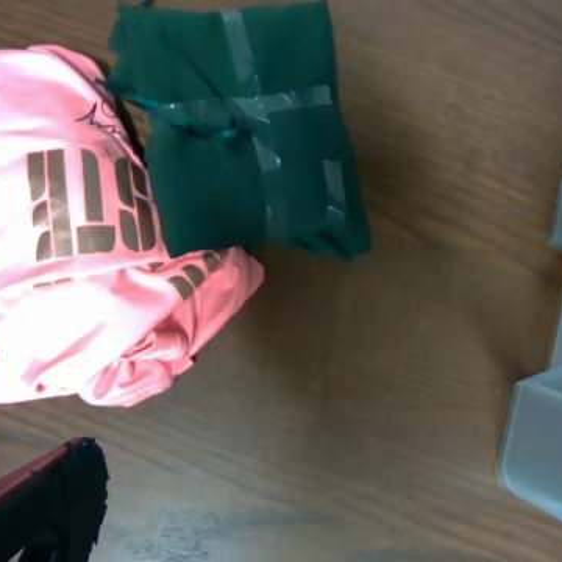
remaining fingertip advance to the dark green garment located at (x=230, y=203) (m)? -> approx. 0.20 m
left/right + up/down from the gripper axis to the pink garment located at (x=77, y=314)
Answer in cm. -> left by 13 cm, then down by 6 cm
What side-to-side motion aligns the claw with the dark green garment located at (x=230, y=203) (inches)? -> left by 2 in
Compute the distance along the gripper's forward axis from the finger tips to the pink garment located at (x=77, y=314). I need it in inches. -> approx. 6 in
